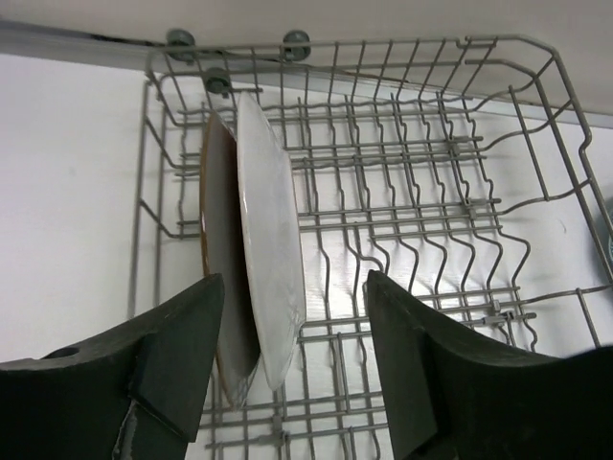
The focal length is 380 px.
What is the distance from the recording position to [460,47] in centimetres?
40.8

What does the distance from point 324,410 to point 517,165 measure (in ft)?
1.18

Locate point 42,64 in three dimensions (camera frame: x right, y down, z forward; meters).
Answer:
(-0.333, -0.210, 0.468)

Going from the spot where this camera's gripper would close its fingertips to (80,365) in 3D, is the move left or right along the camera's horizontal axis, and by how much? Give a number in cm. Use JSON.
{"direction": "left", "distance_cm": 3.2}

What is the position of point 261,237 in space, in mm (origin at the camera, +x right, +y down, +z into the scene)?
(-24, 2, 199)

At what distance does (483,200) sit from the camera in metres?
0.43

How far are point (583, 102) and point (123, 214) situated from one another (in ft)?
1.94

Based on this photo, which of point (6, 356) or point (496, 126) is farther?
point (496, 126)

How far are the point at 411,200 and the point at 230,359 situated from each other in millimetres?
295

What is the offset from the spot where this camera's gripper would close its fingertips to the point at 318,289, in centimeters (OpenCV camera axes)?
(1.6, 3.9, 23.9)

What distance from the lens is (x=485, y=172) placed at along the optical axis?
1.456 feet

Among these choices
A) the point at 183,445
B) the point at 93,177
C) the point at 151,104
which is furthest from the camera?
the point at 151,104

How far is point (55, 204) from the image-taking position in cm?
40.4

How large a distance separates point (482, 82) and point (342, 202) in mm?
239

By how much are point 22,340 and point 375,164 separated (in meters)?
0.40

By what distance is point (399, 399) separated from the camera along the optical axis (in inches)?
3.99

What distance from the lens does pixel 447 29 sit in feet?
1.39

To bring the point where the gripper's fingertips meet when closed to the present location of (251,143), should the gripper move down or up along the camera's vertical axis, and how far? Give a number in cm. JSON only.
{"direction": "up", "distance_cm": 6.8}

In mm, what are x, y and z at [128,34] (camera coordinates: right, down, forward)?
(-230, -254, 479)

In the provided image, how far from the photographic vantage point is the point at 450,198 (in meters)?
0.43

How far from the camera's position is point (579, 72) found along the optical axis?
461 millimetres

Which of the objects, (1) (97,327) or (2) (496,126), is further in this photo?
(2) (496,126)

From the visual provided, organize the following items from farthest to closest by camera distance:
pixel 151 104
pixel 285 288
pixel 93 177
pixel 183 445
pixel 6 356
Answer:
pixel 151 104 → pixel 93 177 → pixel 6 356 → pixel 285 288 → pixel 183 445

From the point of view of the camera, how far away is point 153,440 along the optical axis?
0.08 meters

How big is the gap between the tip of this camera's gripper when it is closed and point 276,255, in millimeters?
69

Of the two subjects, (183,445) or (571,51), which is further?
(571,51)

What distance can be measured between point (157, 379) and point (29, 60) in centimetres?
55.5
